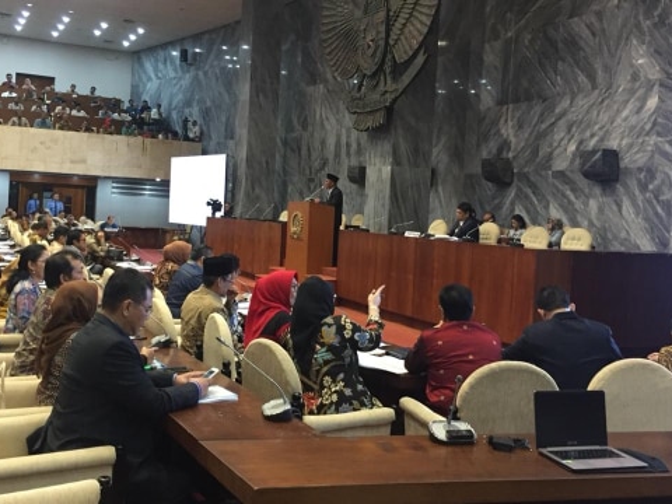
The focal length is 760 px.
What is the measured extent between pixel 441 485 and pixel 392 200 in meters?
9.56

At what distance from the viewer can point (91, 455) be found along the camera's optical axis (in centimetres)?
256

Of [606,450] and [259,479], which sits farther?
[606,450]

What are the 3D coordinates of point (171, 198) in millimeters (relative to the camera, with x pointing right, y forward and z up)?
(-4209, 19277, 1380)

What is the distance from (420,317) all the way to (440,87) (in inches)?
209

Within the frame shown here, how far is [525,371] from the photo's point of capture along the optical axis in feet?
10.3

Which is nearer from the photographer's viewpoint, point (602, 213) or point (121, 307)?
point (121, 307)

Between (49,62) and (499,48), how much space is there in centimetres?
1622

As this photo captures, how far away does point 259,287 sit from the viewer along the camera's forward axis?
13.6 feet

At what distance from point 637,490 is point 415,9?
377 inches

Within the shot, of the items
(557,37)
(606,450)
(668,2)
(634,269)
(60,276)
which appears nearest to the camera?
(606,450)

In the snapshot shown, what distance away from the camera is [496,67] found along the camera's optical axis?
11.6 metres

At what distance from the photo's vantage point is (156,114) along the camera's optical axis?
71.9ft

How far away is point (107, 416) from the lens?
2.68 meters

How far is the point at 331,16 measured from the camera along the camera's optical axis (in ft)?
42.9

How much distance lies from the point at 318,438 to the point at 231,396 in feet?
2.11

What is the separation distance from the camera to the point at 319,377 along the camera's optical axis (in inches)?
136

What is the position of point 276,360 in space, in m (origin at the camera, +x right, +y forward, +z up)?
(-0.24, 3.11, -0.45)

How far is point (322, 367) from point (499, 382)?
795mm

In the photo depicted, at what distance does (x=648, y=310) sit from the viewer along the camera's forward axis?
23.0 ft

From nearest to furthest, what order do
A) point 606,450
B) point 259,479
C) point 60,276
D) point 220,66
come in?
1. point 259,479
2. point 606,450
3. point 60,276
4. point 220,66

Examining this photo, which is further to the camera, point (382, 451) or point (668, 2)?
point (668, 2)

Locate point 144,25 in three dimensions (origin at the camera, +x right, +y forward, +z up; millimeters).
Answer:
(-5015, 19736, 5936)
